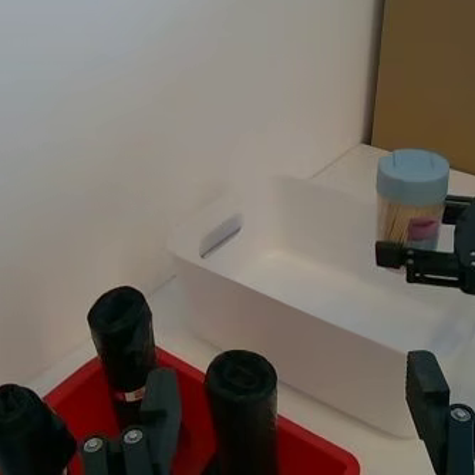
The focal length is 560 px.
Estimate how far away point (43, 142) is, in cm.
49.0
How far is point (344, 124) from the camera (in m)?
0.954
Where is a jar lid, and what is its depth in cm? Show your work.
Position in the image: (411, 174)
Opposite edges: (377, 177), (448, 177)
Size in pixels = 448 − 377 = 71 px
True size ≈ 4.9 cm
Depth = focal length × true size ÷ size in pixels = 560 × 4.9 ÷ 71 = 38.6 cm
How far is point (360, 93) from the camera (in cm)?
96.5
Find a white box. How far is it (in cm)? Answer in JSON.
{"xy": [285, 283], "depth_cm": 67.8}
